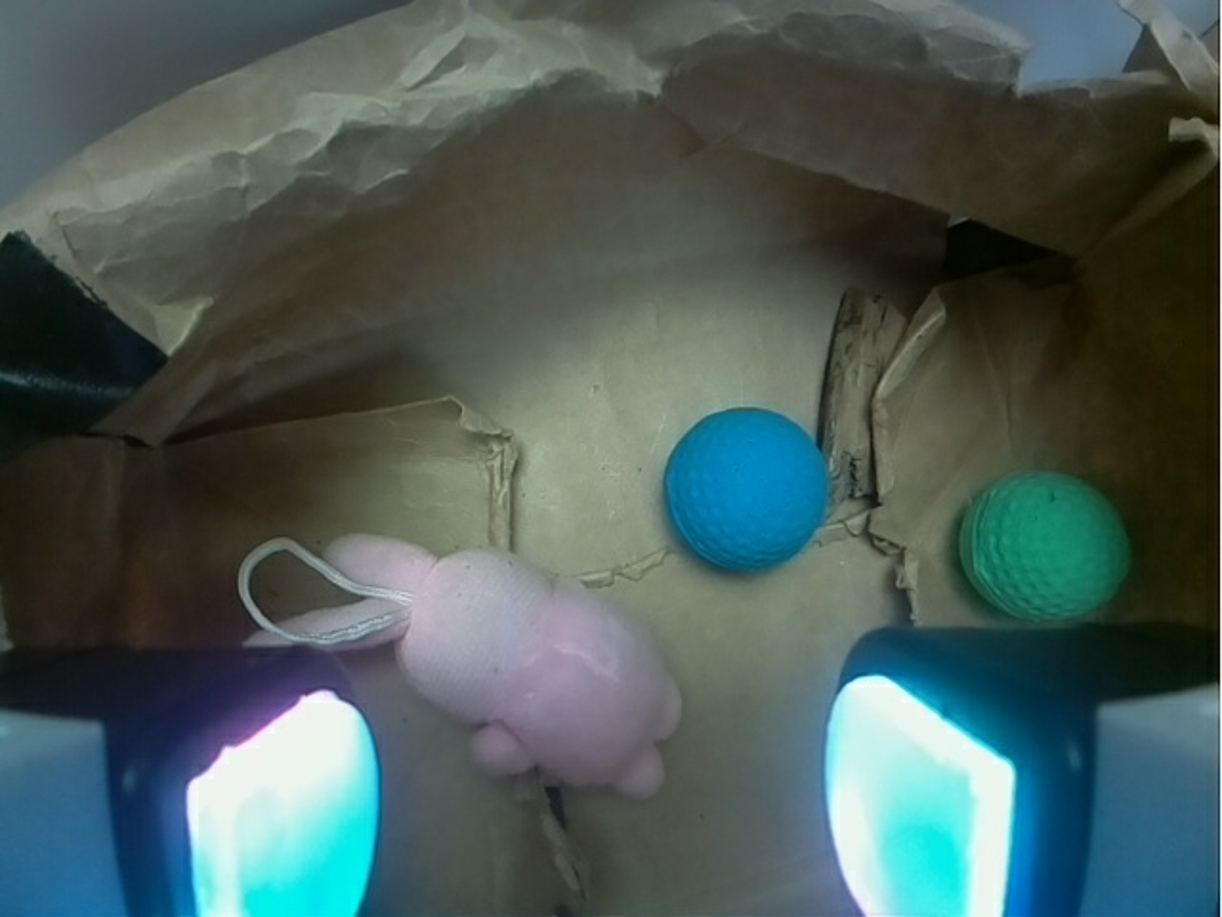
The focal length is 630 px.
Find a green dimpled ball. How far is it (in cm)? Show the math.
Location: (1045, 547)
Edge pixels: (957, 547), (1129, 547)
Size in pixels = 1129 - 957 = 172 px
Actual size ≈ 4.1 cm
Distance from the camera = focal length * actual size / size in pixels = 630 * 4.1 / 172 = 15.0 cm
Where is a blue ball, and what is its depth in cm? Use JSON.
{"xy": [745, 490], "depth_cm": 14.9}
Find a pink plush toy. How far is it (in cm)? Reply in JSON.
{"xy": [537, 660], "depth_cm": 13.3}
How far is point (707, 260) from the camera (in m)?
0.18
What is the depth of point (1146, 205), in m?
0.10
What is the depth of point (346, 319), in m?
0.17
